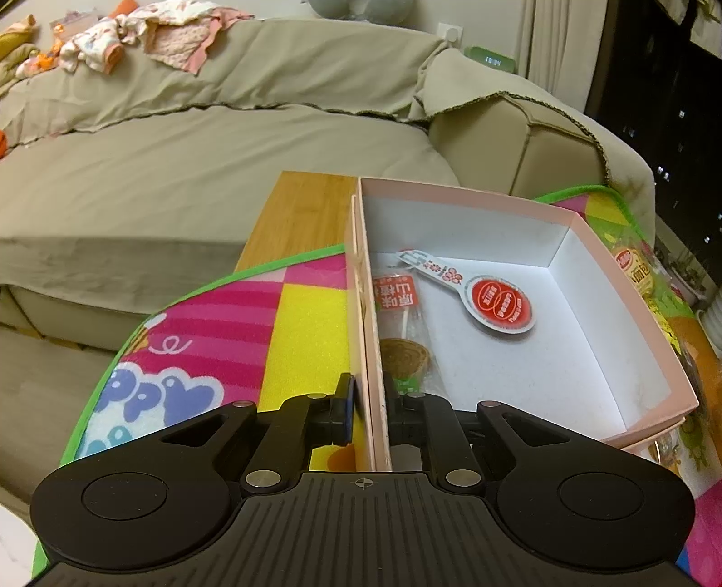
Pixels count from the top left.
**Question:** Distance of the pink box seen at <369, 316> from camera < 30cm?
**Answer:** Yes

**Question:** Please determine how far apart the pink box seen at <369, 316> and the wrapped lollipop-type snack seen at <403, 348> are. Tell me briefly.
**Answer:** Estimated: 6.2cm.

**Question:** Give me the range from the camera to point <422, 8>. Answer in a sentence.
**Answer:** I'd estimate 81.7cm.

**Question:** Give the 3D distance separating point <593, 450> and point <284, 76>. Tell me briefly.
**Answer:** About 100.4cm.

